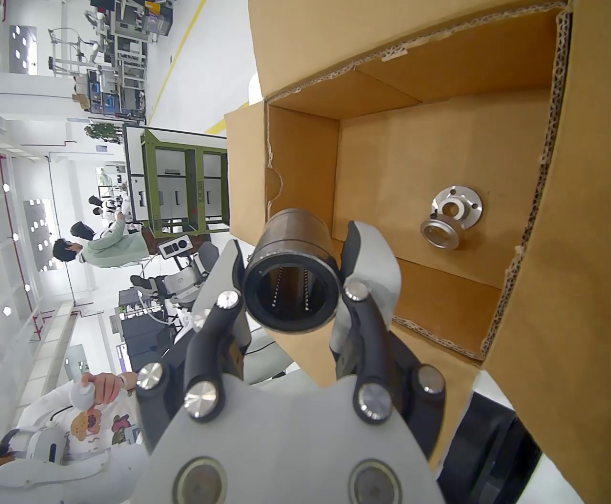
Operator: Is the small flange seen at (x=449, y=221) or the dark steel sleeve seen at (x=291, y=280) the nearer one? Answer in a sentence.
Robot: Of the small flange seen at (x=449, y=221) and the dark steel sleeve seen at (x=291, y=280), the shallower in depth is the dark steel sleeve.
Operator: Depth estimate for the point at (x=85, y=61), please. Answer in a sentence.
Robot: From where the picture was taken, the point at (x=85, y=61) is about 4.345m away.
Operator: is the point at (x=122, y=11) closer than 2.2m to the camera
(Y/N)
Robot: N
Operator: Distance of the point at (x=283, y=56) from the lens? Answer in a sentence.
Robot: The camera depth at the point at (x=283, y=56) is 0.255m.
Operator: Which object has the greater depth, the point at (x=255, y=312) or the point at (x=265, y=33)? Answer in a sentence.
Robot: Comparing the point at (x=255, y=312) with the point at (x=265, y=33), the object at greater depth is the point at (x=265, y=33).
Operator: The point at (x=54, y=107) — depth? Answer in a sentence.
Robot: Relative to the camera, the point at (x=54, y=107) sits at a depth of 4.611m.
